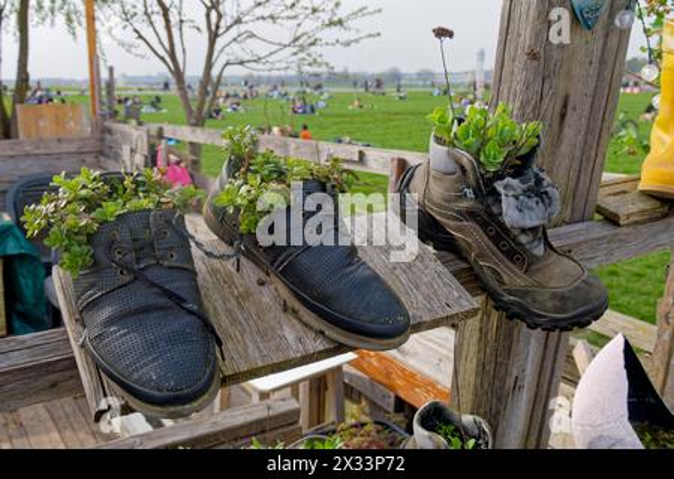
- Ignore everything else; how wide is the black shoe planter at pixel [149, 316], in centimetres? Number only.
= 13.0
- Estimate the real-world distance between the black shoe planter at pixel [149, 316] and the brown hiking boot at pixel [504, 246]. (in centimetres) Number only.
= 49.3
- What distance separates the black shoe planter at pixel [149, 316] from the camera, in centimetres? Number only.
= 100.1
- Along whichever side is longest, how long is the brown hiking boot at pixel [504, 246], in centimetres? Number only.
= 31.3
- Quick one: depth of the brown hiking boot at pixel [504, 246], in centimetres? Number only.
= 123.2
